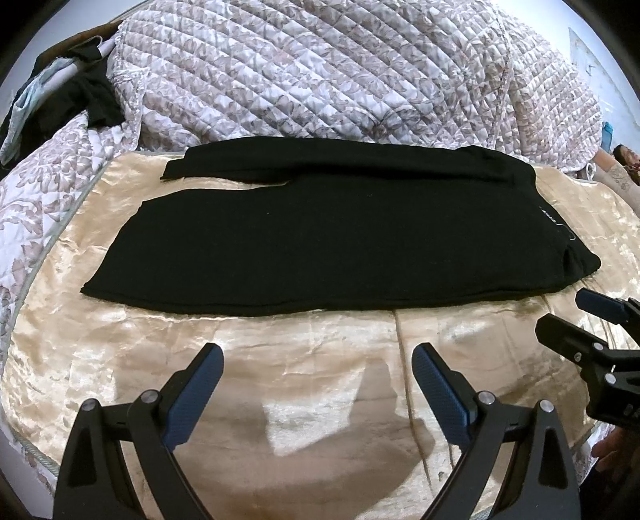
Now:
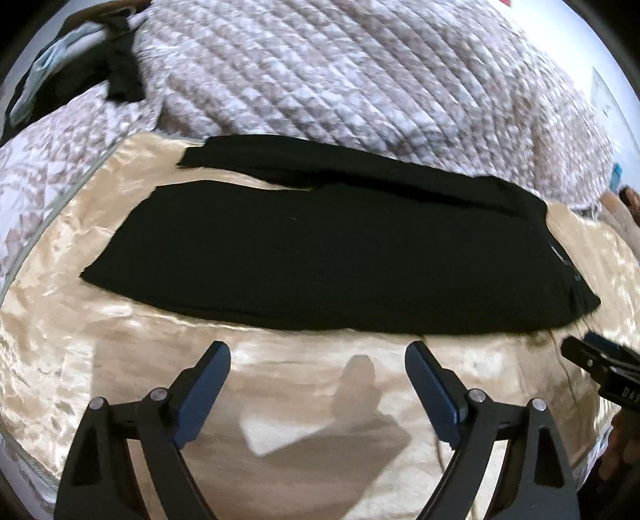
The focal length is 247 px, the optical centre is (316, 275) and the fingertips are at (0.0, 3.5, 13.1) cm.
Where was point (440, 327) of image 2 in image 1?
[433, 300]
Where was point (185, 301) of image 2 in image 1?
[177, 301]
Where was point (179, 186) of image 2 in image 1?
[163, 198]
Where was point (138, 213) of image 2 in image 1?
[127, 228]
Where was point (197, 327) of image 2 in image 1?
[182, 322]
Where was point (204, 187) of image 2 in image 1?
[187, 196]
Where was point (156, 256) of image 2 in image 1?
[146, 264]
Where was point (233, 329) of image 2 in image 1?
[212, 320]
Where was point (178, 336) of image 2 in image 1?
[166, 332]
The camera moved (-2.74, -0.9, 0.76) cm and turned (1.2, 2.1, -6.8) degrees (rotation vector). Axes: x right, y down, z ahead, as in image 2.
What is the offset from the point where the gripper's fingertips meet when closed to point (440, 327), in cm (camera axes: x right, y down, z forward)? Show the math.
Match in image 1: (433, 300)
Lens distortion: too large to triangulate
Depth by eye ≈ 15.0 cm
Right of the camera ≈ 8.4 cm
Down from the camera ≈ 3.5 cm
From the fingertips = (right, down, depth) − fingertips = (8.4, 3.5, 15.0) − (0.0, 3.5, 13.1) = (8.4, 0.0, 1.9) cm
Between the fingers? no
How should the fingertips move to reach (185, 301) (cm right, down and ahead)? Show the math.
Match in image 1: (177, 301)
Lens distortion: too large to triangulate
Depth by eye ≈ 15.2 cm
Right of the camera ≈ -9.0 cm
Down from the camera ≈ 1.8 cm
From the fingertips = (right, down, depth) − fingertips = (-9.0, 1.8, 15.2) − (0.0, 3.5, 13.1) = (-9.0, -1.7, 2.1) cm
Between the fingers? no
